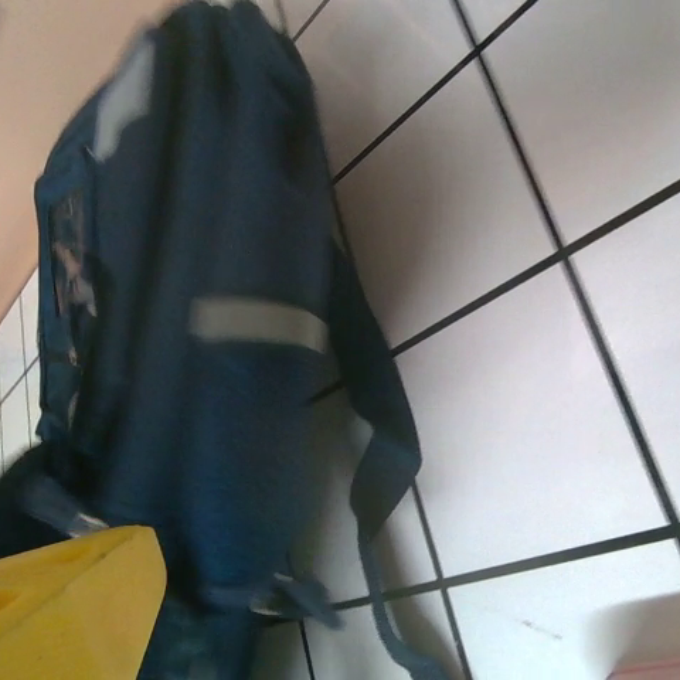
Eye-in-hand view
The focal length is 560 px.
Q: Which way do you shift the gripper sideways to narrow the gap between it and the bag located at <174, 325>?
A: left
Q: Assuming the gripper does not move, does the strap located at <378, 468> need to slide leftward to line up with it? Yes or no?
A: no
Q: To get to the strap located at <378, 468>, does the bag located at <174, 325> need to travel up or down in the frame?
A: down
